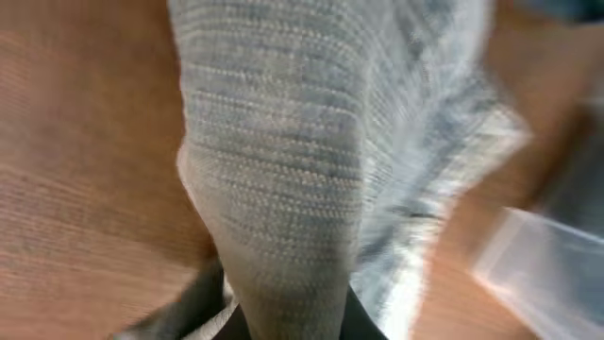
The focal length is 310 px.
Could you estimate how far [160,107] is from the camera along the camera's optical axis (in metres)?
0.134

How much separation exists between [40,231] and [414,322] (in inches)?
10.71

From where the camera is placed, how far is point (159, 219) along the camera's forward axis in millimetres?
150

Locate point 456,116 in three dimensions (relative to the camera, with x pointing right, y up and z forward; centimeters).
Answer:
(10.3, 3.6, 20.5)

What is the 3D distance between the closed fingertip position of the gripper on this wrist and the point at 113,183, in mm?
98

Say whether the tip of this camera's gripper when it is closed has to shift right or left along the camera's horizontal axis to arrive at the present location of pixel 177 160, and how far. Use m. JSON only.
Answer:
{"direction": "left", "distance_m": 0.058}

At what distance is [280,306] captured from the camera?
0.254ft

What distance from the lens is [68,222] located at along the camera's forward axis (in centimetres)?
13.4

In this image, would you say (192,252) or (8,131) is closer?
(8,131)

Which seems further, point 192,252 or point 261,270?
point 192,252

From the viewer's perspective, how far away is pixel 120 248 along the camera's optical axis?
0.483 ft

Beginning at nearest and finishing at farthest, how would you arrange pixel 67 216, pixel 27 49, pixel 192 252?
pixel 27 49 < pixel 67 216 < pixel 192 252

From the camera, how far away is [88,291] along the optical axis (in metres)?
0.148

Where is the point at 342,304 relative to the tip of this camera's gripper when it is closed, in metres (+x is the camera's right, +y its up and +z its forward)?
(0.009, 0.004, -0.028)

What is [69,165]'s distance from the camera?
0.417 ft

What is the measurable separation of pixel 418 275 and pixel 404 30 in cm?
18.0

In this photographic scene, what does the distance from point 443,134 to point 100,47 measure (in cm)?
19.6

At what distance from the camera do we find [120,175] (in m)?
0.136

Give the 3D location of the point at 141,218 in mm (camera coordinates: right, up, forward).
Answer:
(-78, -23, 146)

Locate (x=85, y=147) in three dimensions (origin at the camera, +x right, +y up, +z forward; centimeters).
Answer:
(-9.1, 1.0, 12.7)

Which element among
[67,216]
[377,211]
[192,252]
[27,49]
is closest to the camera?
[27,49]

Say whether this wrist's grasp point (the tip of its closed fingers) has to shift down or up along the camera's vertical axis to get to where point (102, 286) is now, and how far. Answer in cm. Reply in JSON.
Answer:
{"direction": "down", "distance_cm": 2.4}

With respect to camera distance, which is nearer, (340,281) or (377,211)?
(340,281)

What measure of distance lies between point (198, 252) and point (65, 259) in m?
0.058

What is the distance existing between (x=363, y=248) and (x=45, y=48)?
0.196 meters

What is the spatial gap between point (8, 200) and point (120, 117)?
0.055m

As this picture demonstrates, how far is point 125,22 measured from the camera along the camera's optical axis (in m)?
0.119
